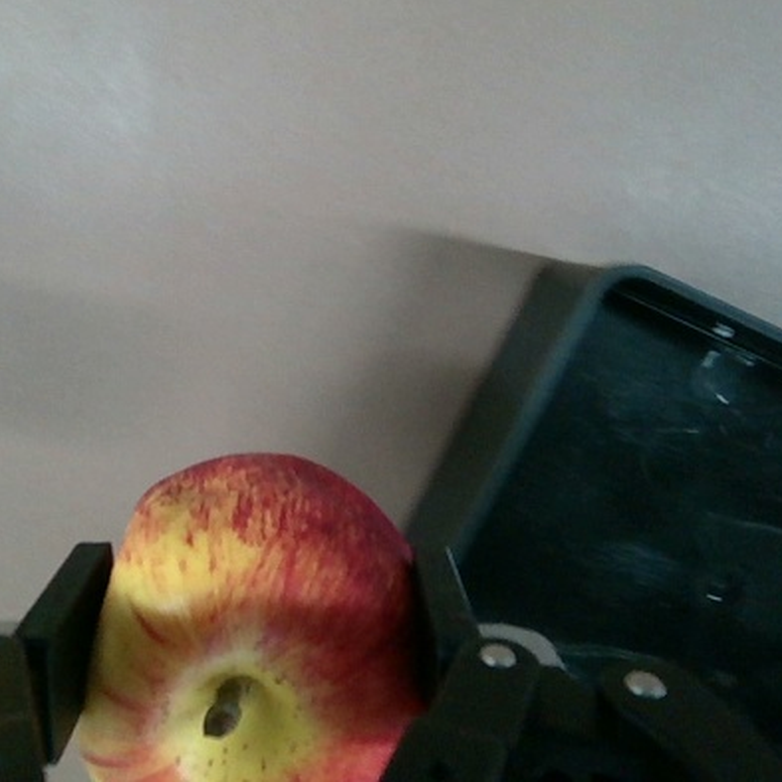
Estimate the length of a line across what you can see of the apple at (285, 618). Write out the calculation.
Real size ≈ 5.5 cm
Edges: (100, 618), (417, 618)
Size in the image = 417 - 100 = 317 px
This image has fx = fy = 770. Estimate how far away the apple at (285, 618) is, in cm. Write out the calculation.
Distance = focal length × real size / size in the image = 770 × 5.5 / 317 = 13.4 cm
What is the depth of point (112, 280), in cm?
36.3
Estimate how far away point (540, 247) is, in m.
0.35
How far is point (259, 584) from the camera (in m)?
0.12
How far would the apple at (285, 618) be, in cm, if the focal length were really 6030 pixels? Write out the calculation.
Distance = focal length × real size / size in the image = 6030 × 5.5 / 317 = 104.6 cm
